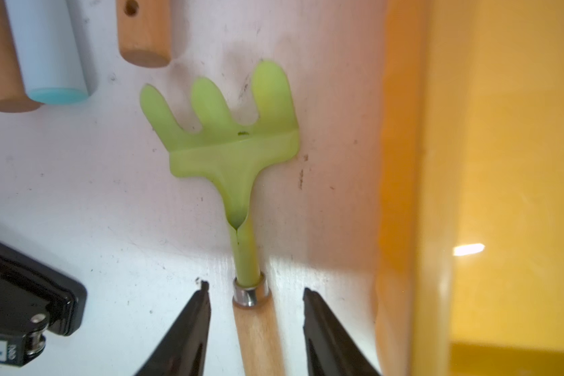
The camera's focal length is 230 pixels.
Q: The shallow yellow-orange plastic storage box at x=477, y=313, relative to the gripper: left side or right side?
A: Pretty sure it's right.
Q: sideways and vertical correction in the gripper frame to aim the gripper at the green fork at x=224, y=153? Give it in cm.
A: In the gripper frame, pointing the fingers straight at the green fork at x=224, y=153 calls for a shift of 1.5 centimeters left and 4.5 centimeters up.
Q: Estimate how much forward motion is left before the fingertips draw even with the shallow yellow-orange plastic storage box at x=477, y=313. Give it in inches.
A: Roughly 0.5 inches ahead of the tips.
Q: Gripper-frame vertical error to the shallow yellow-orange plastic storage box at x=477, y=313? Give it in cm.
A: The gripper's vertical error to the shallow yellow-orange plastic storage box at x=477, y=313, expressed in its own frame, is 2.7 centimeters down.
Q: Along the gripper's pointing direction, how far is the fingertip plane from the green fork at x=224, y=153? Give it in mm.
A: About 47 millimeters along the axis.
